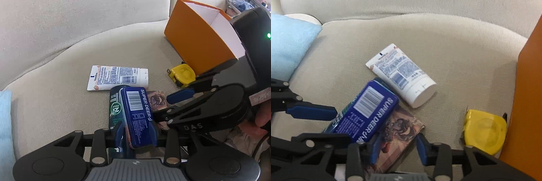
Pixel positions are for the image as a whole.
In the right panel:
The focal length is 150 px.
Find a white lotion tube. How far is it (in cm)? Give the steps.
Position in the image: (404, 74)
Endpoints: (391, 88), (414, 63)
Size in the image = √((414 - 391)² + (88 - 63)²) = 34 px
Actual size ≈ 4.4 cm
Depth = focal length · actual size / size in the image = 150 · 4.4 / 34 = 19.4 cm
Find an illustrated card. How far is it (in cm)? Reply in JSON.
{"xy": [399, 128], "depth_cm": 14.7}
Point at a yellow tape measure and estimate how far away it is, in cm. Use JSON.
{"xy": [485, 132], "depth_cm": 13.6}
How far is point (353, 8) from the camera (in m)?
0.33
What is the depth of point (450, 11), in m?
0.27
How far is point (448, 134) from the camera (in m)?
0.17
